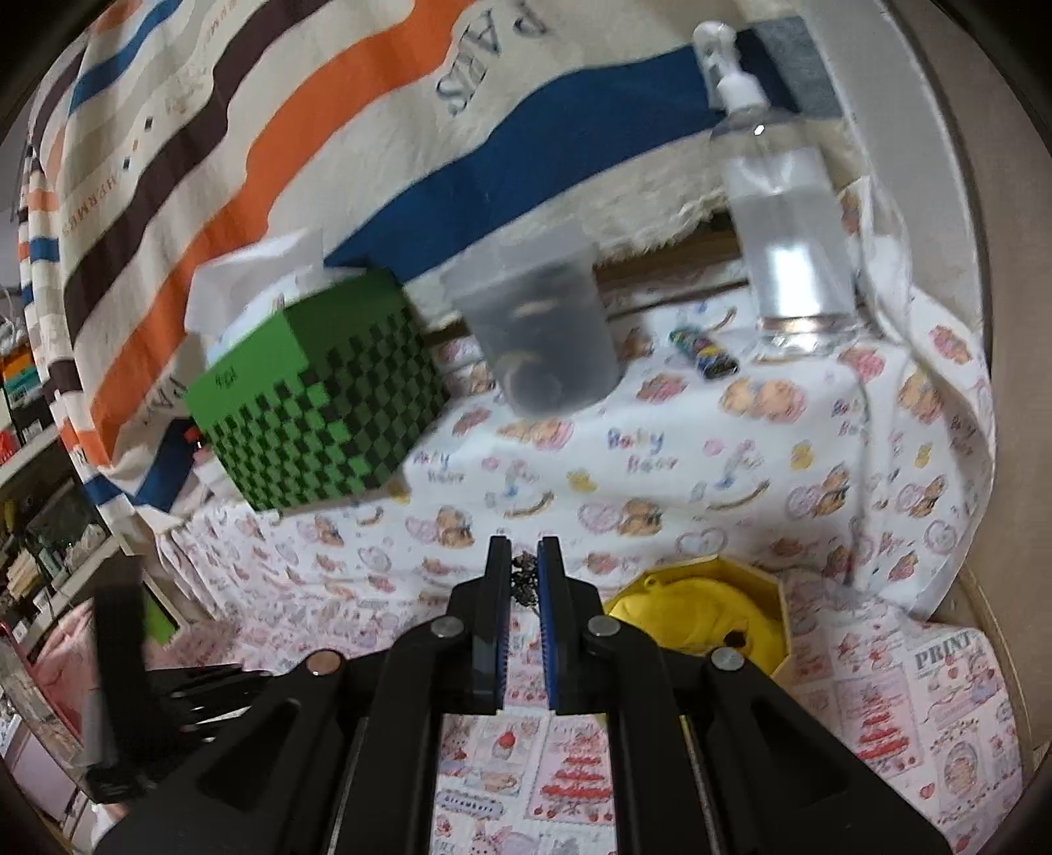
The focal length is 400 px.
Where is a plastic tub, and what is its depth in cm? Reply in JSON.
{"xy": [531, 304], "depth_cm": 20.8}
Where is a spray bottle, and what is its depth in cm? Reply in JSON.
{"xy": [776, 179], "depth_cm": 15.9}
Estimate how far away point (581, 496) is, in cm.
24.2
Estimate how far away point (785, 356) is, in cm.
18.8
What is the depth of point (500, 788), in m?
0.17
